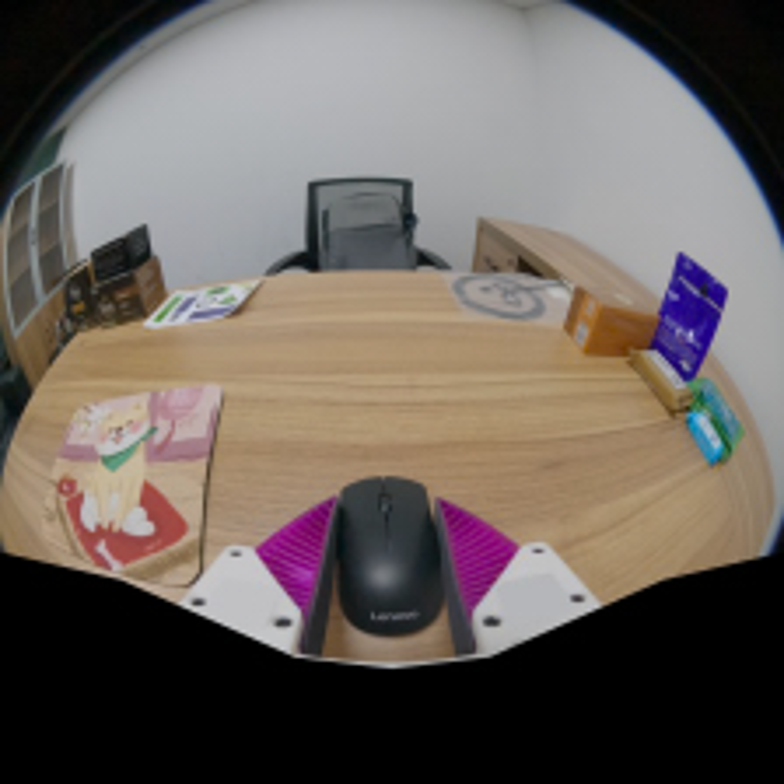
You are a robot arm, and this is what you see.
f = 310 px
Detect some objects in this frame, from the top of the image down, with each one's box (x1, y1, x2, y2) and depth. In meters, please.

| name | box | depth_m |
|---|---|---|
| black office chair | [266, 178, 452, 276] | 0.971 |
| small brown box | [564, 287, 658, 357] | 0.327 |

